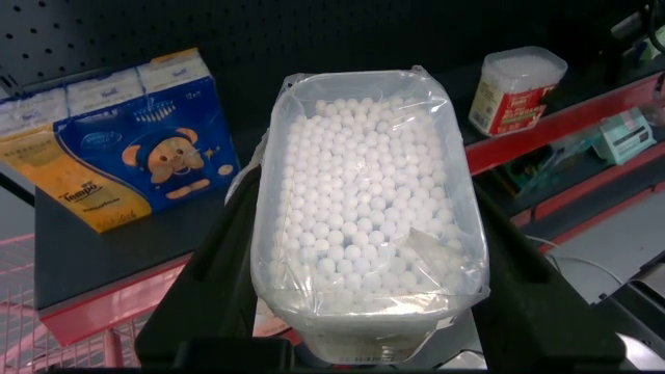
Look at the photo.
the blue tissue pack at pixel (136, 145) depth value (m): 0.283
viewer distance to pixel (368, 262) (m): 0.095
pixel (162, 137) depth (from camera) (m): 0.289
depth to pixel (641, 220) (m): 1.382
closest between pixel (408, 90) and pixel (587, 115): pixel (408, 90)
